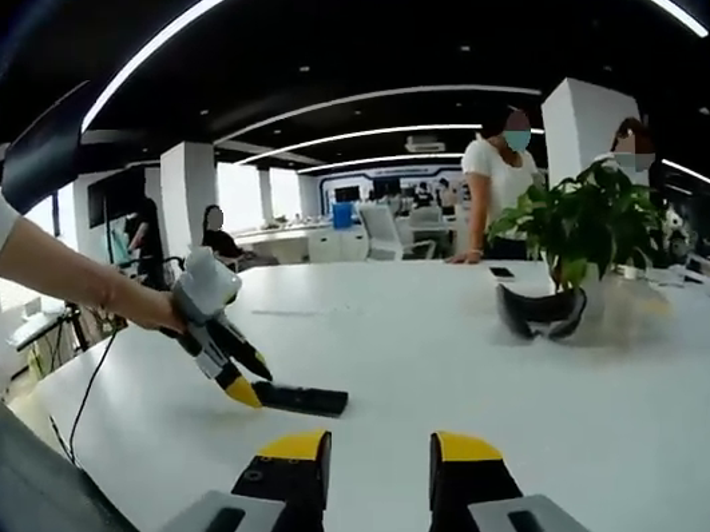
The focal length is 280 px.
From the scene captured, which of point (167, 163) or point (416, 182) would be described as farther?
point (416, 182)

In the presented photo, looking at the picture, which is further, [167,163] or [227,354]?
[167,163]

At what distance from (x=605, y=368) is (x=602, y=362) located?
1.8cm

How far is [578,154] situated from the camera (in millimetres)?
2049

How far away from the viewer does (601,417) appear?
0.651ft

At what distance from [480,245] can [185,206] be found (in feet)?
12.607

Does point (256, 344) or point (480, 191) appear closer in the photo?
point (256, 344)

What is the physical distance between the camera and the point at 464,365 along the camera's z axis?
0.374m

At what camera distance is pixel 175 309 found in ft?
0.962

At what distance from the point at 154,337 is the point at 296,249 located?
2758 millimetres

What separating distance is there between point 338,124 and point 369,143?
2.821 feet

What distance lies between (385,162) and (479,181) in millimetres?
4294

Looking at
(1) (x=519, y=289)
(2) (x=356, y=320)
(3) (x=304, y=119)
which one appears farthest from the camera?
(3) (x=304, y=119)

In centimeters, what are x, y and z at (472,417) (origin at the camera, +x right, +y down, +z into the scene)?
(13.2, 17.0, 26.6)

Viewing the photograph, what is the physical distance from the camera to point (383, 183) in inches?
195.70

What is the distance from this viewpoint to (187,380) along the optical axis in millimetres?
394

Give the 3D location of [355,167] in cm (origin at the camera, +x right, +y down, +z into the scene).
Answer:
(-2.0, -185.3, 509.2)

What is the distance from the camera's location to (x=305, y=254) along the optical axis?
3.309 m

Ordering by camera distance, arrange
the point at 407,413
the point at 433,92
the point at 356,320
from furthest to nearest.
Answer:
1. the point at 433,92
2. the point at 356,320
3. the point at 407,413

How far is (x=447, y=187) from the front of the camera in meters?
5.004

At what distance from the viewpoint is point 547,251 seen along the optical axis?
17.57 inches

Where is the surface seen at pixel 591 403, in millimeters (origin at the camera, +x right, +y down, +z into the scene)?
(295, 163, 228)

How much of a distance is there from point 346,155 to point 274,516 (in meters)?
5.567
